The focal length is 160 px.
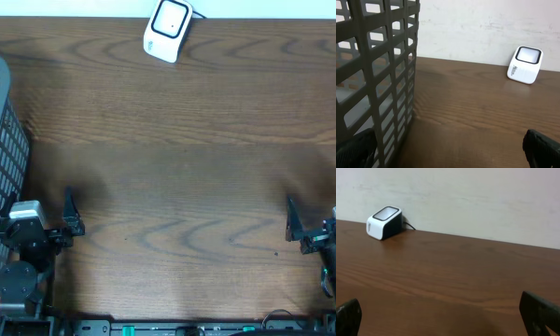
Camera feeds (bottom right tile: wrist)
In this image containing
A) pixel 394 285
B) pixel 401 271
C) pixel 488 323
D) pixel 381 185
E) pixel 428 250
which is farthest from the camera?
pixel 381 185

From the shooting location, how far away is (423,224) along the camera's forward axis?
600mm

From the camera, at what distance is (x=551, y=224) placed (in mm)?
567

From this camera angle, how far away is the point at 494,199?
1.788 feet

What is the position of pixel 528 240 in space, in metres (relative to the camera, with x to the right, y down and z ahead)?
(0.299, -0.041, 0.606)

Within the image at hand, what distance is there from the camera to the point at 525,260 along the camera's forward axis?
0.501 metres

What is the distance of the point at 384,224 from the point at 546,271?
0.496 metres

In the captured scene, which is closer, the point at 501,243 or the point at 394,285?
the point at 394,285

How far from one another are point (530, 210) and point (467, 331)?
0.465 m

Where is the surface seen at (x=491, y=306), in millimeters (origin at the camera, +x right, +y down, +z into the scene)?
(87, 109, 322)

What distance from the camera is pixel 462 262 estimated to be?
45.0cm

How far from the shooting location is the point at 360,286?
0.322m

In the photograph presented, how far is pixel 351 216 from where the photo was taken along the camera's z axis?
0.619 metres

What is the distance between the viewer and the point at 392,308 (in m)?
0.286

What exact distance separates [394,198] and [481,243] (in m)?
0.360

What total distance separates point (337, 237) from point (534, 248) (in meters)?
0.686

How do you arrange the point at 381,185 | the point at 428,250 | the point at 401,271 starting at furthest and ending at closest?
the point at 381,185
the point at 428,250
the point at 401,271

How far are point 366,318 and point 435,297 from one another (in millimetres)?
134

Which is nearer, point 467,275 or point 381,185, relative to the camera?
point 467,275

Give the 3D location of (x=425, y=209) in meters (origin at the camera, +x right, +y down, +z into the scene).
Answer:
(-0.084, -0.155, 0.572)

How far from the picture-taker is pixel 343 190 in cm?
57.3

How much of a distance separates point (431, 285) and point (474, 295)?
0.314ft

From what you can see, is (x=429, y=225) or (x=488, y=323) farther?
(x=429, y=225)
